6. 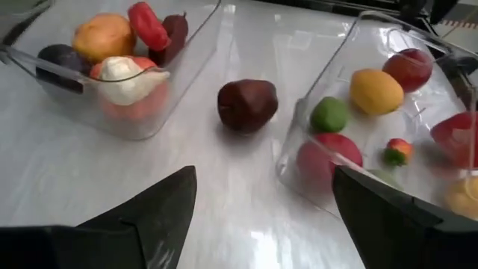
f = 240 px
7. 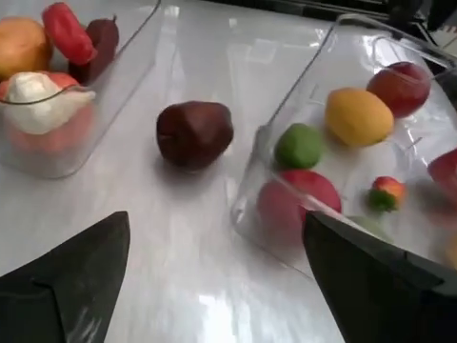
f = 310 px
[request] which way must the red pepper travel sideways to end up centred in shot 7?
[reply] Right.
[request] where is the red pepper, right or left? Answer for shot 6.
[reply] Left.
